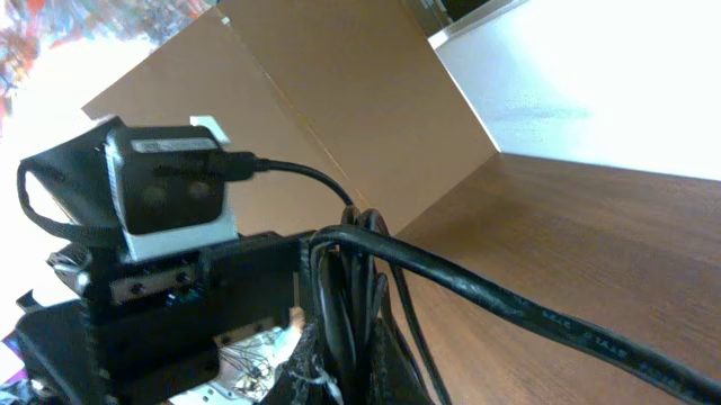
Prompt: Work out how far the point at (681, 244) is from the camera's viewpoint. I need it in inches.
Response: The point at (681, 244) sits about 19.9 inches away.

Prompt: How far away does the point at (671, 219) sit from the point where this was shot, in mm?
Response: It's 545 millimeters away.

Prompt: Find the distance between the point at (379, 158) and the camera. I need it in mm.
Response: About 1024 millimeters.

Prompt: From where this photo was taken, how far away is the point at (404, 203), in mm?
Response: It's roughly 1069 millimeters from the lens.

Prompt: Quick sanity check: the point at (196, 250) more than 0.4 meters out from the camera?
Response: no

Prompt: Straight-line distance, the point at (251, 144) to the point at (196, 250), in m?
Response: About 0.791 meters, straight-line.

